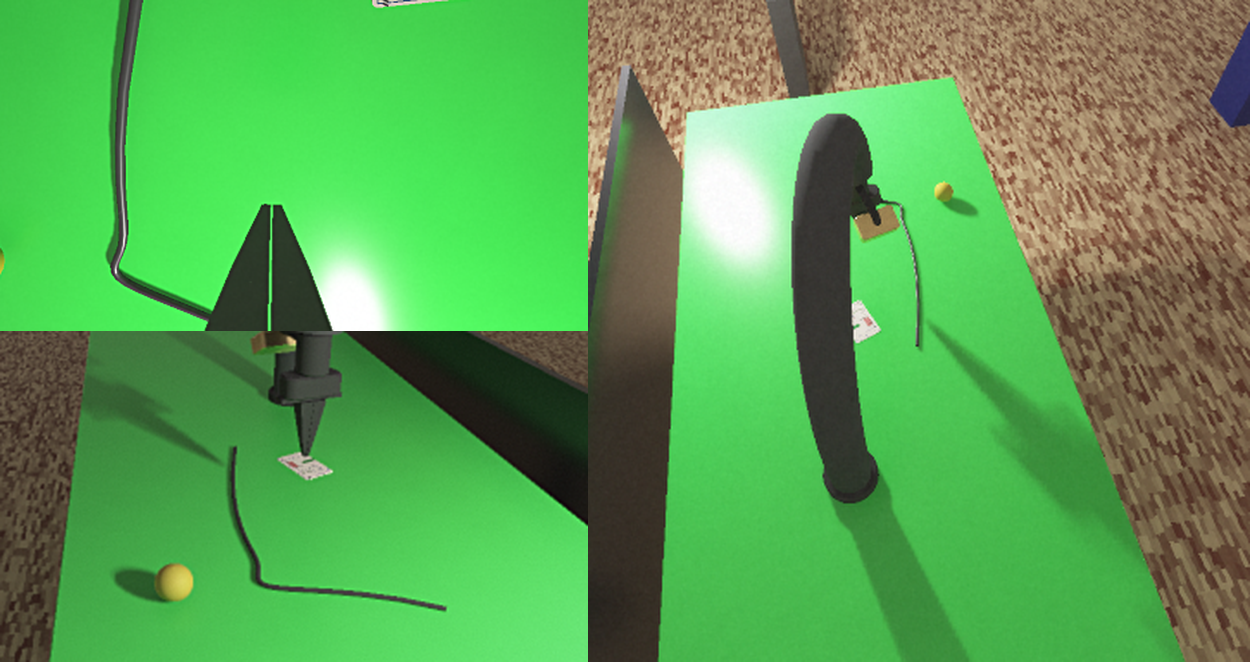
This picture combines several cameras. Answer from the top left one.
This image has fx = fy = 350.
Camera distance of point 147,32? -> Roughly 192mm.
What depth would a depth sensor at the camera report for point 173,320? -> Roughly 313mm.
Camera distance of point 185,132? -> Roughly 222mm.
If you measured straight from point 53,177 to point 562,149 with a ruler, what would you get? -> Roughly 344mm.
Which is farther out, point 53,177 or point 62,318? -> Point 62,318.
